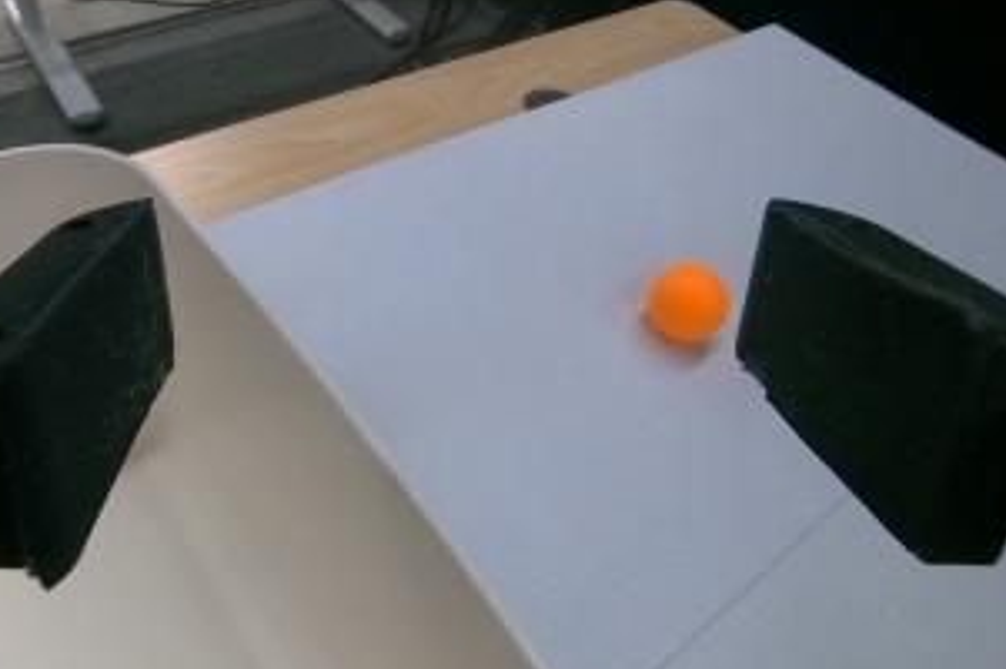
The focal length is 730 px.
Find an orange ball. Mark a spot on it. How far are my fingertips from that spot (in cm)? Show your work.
Where the fingertips would meet: at (442, 273), depth ≈ 10.8 cm
Orange ball: at (690, 296), depth ≈ 36.2 cm
Forward = object depth - fingertip depth = 36.2 - 10.8 = 25.4 cm
Right of the fingertips ≈ 13.5 cm
Down from the fingertips ≈ 0.0 cm
Distance = sqrt(forward^2 + right^2 + down^2) = sqrt(25.4^2 + 13.5^2 + 0.0^2) = 28.8 cm
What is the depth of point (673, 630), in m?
0.28
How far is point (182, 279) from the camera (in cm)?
21.2
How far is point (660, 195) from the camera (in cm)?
46.7
